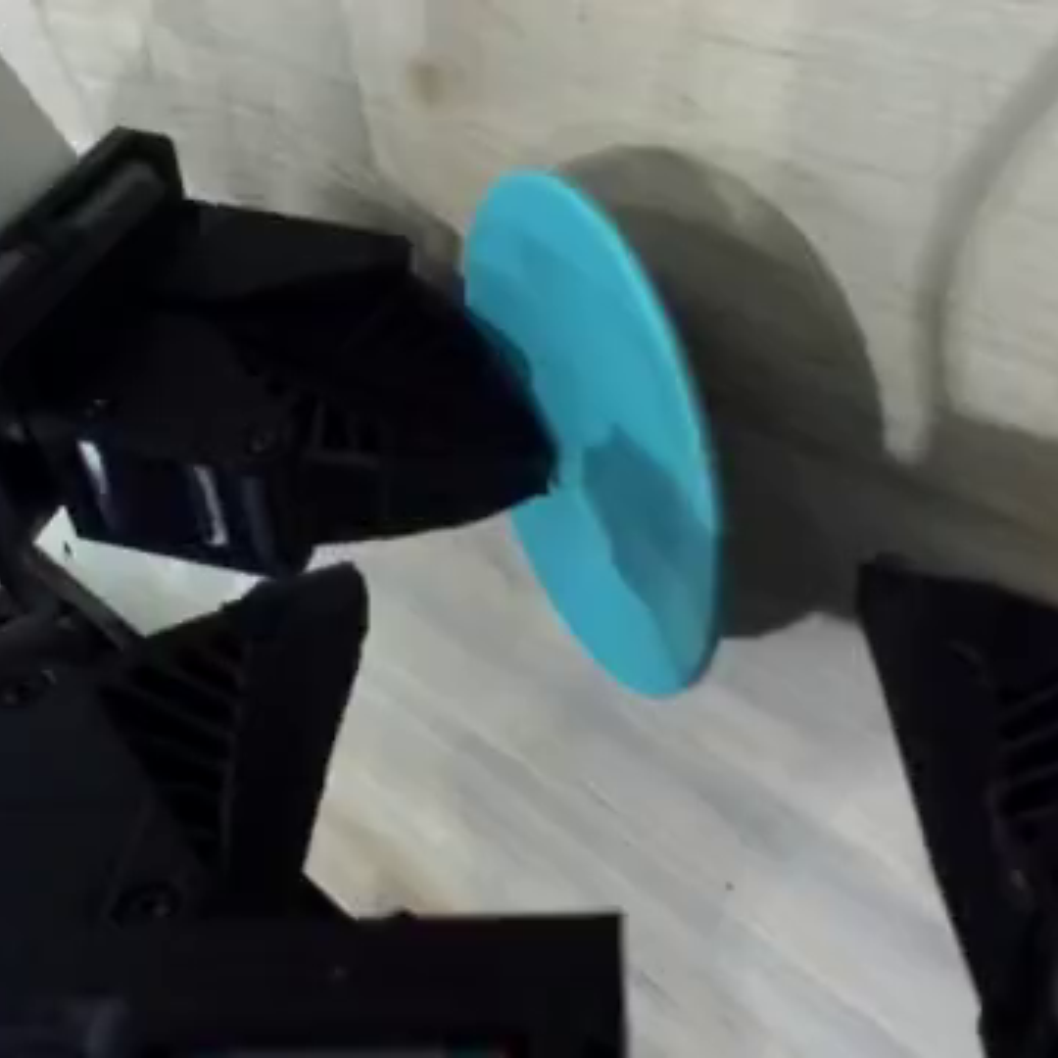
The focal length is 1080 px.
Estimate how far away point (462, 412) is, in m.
0.25
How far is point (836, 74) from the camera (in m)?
0.19
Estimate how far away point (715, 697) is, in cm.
27.0
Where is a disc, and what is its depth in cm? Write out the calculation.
Pixel: (595, 427)
Endpoints: (545, 172), (658, 695)
Span in pixels = sqrt((658 - 545)^2 + (695 - 172)^2) = 535 px
Physical span: about 10.9 cm
Depth = focal length * physical span / span in pixels = 1080 * 10.9 / 535 = 22.0 cm
